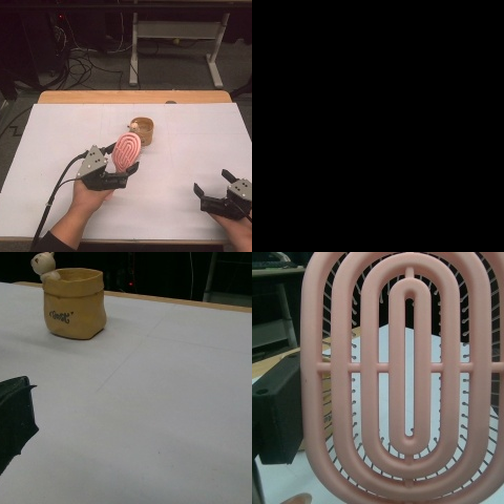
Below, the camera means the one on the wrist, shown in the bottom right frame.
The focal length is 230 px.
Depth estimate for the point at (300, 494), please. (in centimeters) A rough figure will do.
21

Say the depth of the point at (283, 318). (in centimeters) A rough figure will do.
171

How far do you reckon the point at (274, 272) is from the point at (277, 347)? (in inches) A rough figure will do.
30

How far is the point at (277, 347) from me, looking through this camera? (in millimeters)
1854

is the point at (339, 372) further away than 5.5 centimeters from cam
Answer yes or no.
Yes.

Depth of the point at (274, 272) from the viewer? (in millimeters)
1205

